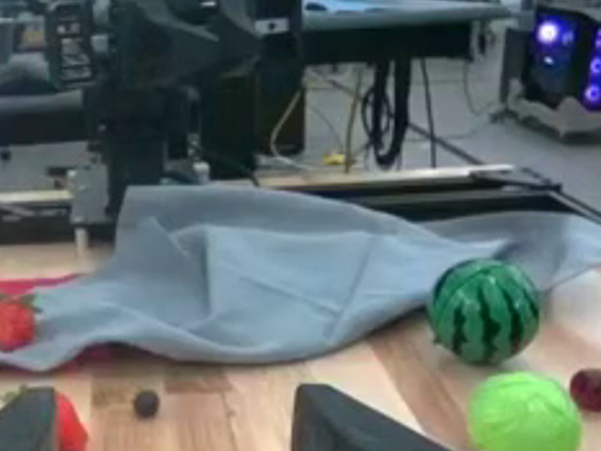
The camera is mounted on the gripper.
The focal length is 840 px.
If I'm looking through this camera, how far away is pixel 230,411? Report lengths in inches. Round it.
18 inches
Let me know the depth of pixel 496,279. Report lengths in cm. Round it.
52 centimetres
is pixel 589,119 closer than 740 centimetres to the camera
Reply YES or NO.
YES
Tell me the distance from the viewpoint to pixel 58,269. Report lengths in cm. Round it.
66 centimetres
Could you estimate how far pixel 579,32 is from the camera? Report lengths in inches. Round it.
198 inches
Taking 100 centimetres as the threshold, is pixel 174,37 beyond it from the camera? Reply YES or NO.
NO
